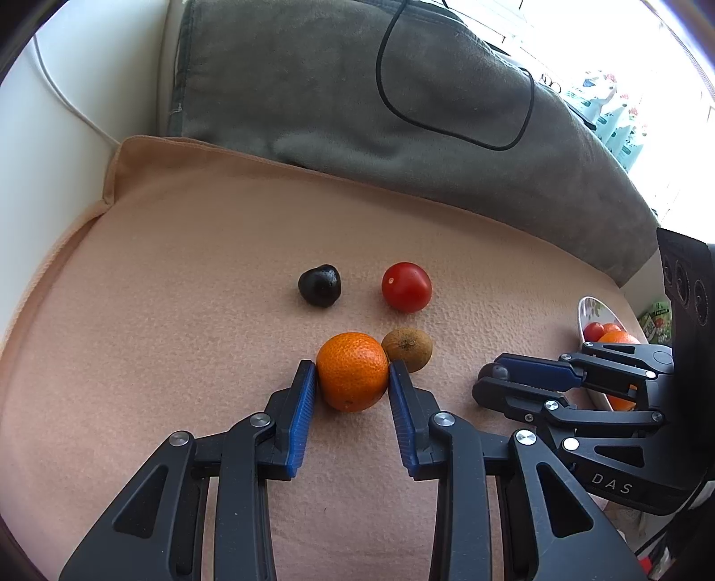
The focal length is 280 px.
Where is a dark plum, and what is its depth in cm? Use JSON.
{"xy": [319, 284], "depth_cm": 15.2}
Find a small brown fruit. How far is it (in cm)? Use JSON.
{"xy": [408, 348], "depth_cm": 13.6}
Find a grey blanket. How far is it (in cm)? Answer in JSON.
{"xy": [291, 89], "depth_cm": 18.9}
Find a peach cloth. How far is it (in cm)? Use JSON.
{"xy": [179, 269], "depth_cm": 14.6}
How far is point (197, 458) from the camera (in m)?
0.062
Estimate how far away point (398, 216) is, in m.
0.247
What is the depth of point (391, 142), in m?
0.223
